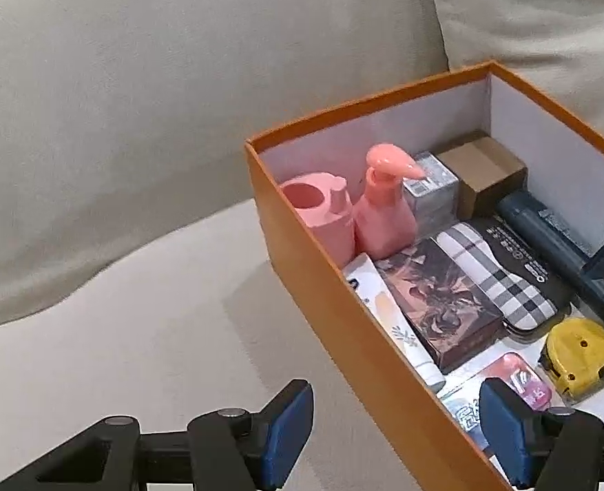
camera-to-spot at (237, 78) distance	43 centimeters
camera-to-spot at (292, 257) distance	31 centimeters
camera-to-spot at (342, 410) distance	30 centimeters
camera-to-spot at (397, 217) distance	35 centimeters
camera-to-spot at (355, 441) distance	29 centimeters
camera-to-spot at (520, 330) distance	32 centimeters
